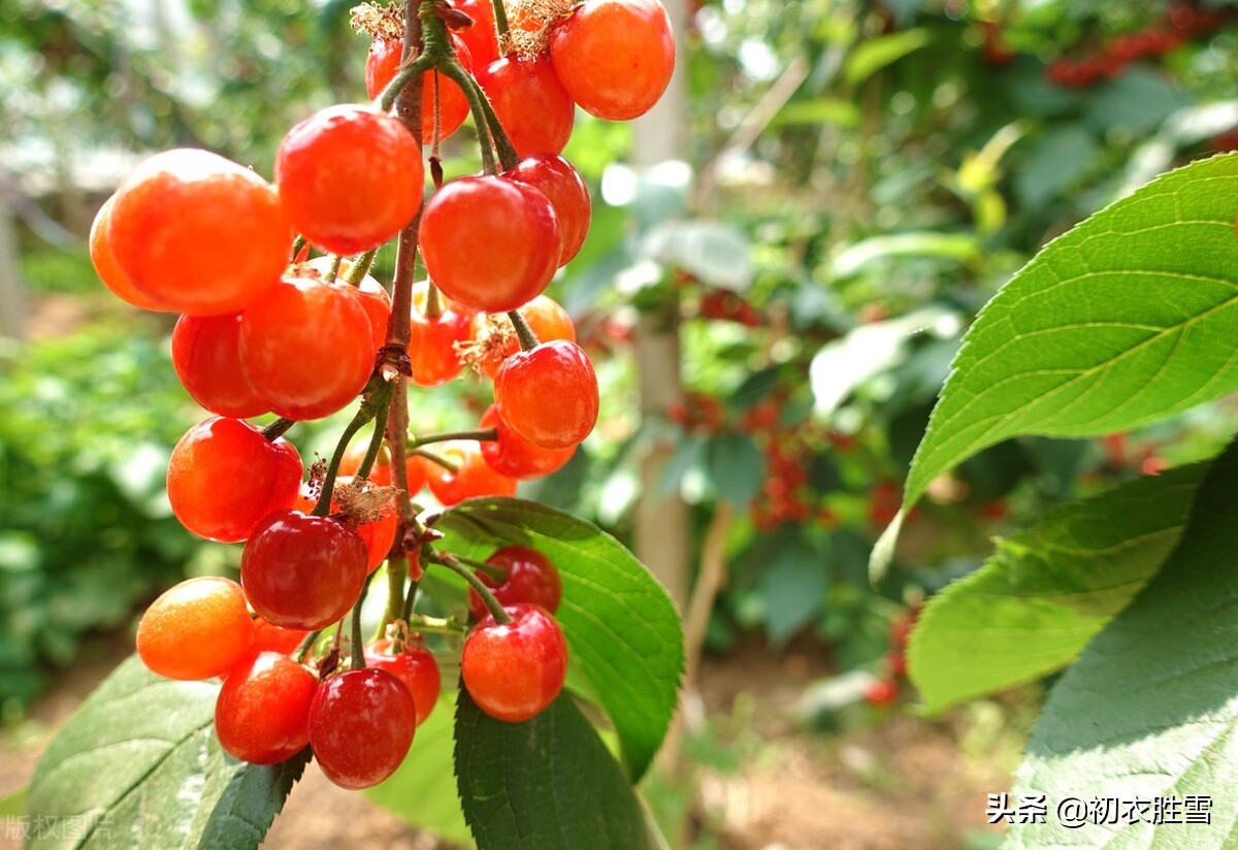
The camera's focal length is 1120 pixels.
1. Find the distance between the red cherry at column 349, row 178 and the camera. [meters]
0.097 meters.
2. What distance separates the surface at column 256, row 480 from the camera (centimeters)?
Depth: 11.4 centimeters.
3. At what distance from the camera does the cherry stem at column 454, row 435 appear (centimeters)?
That's 13.5 centimeters.
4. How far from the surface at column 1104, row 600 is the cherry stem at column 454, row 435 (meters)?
About 0.092 meters apart.
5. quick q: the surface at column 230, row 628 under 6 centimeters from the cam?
no
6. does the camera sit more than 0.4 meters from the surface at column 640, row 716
no
